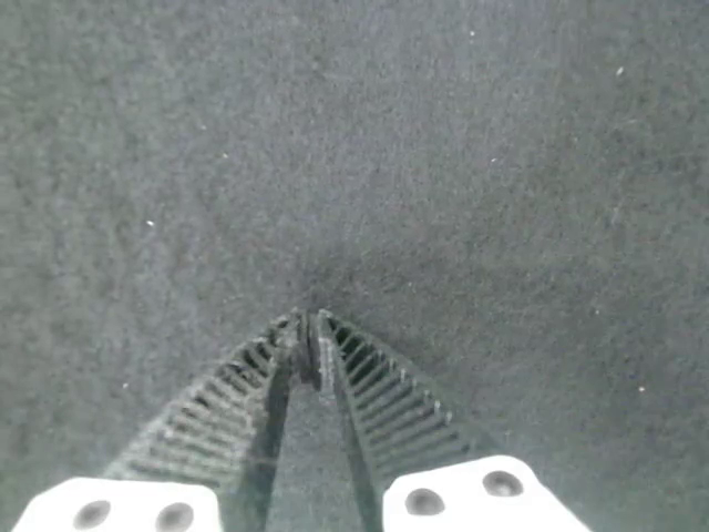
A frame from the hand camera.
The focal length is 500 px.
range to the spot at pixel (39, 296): 12.9 centimetres.
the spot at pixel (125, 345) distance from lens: 13.0 centimetres.
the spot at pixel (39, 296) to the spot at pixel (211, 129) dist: 6.2 centimetres.
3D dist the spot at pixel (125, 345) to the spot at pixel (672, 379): 14.5 centimetres.
